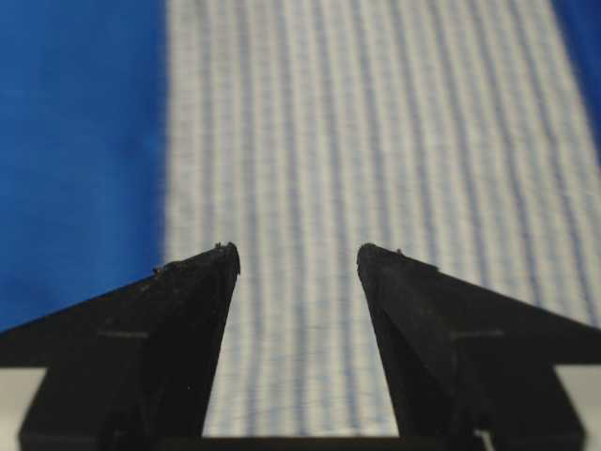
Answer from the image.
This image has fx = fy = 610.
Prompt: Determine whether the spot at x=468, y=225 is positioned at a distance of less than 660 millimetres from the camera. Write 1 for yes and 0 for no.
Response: 1

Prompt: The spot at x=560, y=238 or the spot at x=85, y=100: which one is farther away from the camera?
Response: The farther one is the spot at x=85, y=100.

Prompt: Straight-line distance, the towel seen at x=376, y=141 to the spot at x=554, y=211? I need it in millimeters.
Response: I'd say 114 millimetres.

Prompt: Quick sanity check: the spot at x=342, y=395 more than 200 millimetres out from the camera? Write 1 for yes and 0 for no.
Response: 1

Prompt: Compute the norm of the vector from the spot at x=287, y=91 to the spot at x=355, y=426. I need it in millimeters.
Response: Roughly 215 millimetres.

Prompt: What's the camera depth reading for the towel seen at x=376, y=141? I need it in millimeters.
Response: I'd estimate 384 millimetres.

